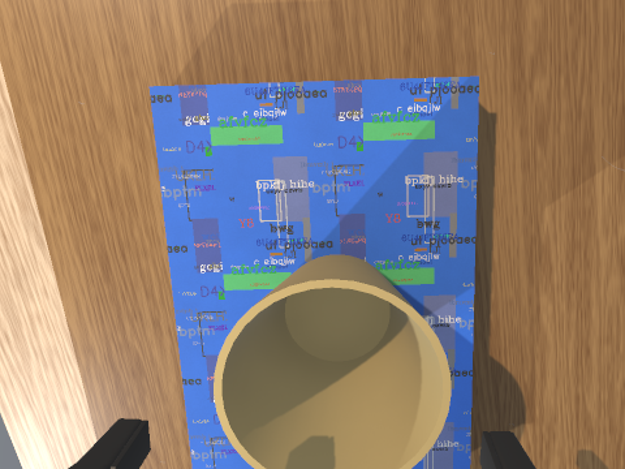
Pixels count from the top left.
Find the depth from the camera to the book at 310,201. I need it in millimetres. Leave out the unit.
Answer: 251
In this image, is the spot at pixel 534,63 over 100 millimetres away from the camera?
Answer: yes
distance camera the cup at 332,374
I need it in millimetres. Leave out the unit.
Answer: 255
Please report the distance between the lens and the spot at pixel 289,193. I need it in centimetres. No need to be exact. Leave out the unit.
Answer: 25
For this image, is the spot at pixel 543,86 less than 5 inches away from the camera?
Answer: no
